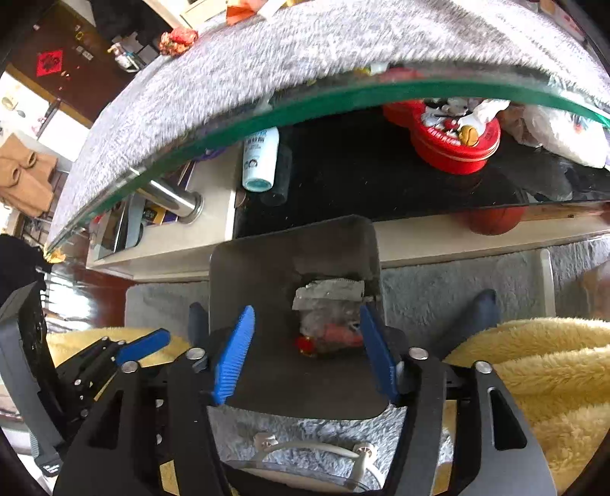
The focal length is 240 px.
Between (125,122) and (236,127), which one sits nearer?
(236,127)

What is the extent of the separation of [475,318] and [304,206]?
354 millimetres

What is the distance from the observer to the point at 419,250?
13.96 inches

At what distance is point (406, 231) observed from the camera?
35.9 cm

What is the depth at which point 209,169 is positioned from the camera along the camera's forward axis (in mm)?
333

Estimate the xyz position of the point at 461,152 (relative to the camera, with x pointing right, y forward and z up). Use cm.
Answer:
(15.0, 17.4, 9.4)

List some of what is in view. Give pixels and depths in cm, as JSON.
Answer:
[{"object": "foil wrapper", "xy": [328, 292], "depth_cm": 21.2}]

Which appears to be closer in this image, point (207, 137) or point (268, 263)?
point (207, 137)

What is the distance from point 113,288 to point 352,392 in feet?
2.958

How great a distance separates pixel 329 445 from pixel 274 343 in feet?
0.908

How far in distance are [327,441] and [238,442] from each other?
9.16 inches

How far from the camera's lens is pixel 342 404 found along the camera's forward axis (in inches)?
7.07

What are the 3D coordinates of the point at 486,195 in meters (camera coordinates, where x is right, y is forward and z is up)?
(0.200, 0.196, 0.061)

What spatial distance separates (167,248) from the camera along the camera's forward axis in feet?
1.055

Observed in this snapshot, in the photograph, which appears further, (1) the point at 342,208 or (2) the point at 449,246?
(2) the point at 449,246

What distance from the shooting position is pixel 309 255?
0.228 m

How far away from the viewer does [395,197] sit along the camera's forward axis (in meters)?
0.230

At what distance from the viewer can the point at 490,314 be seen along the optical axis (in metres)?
0.315
